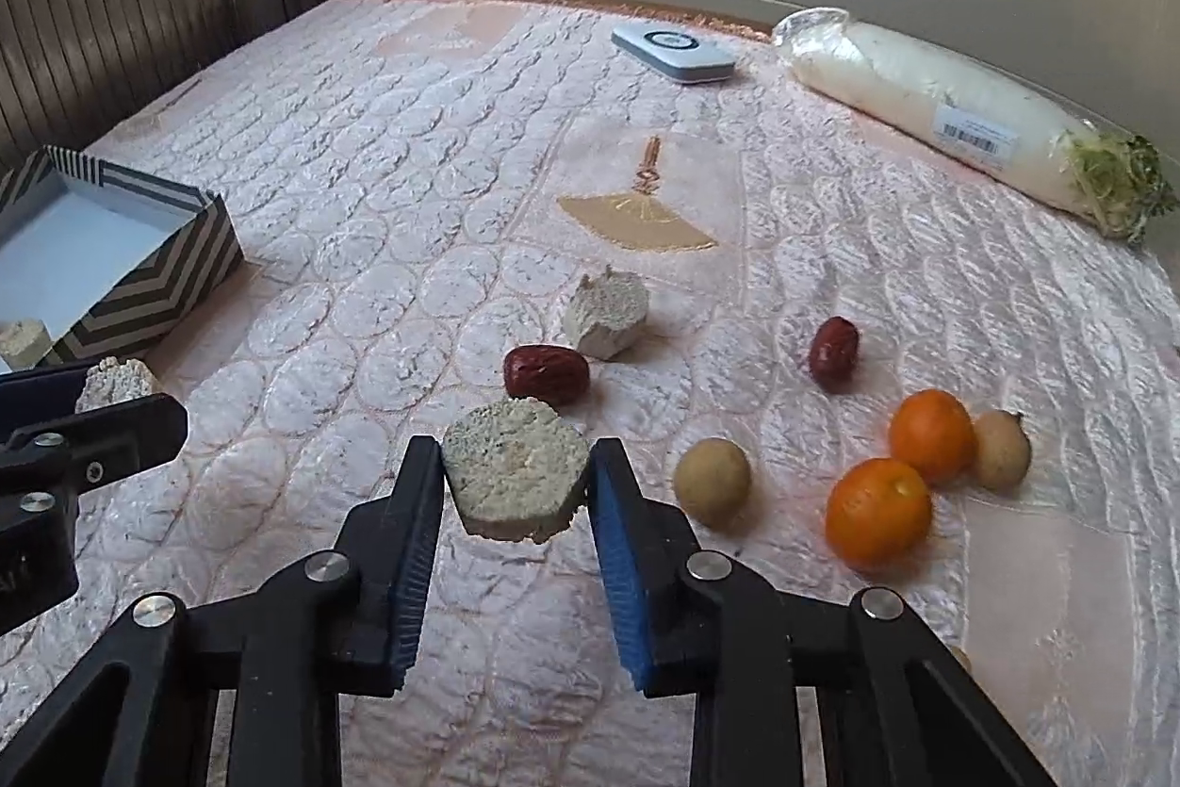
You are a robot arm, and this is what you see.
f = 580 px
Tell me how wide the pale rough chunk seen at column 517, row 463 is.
~2.8 centimeters
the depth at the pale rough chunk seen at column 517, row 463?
~11.4 centimeters
